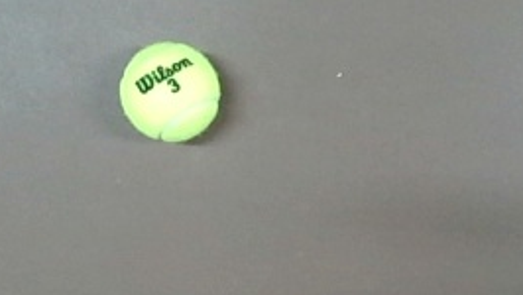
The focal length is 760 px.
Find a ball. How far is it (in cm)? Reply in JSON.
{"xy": [168, 91], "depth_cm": 50.6}
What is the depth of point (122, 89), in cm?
52.0
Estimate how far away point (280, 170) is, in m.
0.58
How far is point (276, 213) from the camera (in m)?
0.58
